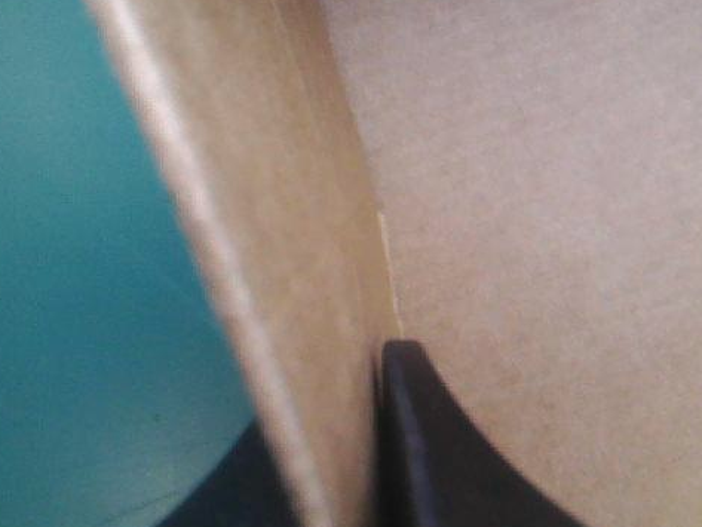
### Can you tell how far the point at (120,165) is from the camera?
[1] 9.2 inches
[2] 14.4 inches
[1] 9.2 inches

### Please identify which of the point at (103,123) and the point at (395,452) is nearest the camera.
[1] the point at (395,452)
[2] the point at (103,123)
[1] the point at (395,452)

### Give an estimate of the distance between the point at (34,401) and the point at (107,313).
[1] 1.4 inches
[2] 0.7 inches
[1] 1.4 inches

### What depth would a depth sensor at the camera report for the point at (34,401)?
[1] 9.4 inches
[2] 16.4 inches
[1] 9.4 inches

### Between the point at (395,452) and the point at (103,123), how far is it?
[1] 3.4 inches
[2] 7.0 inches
[2] 7.0 inches

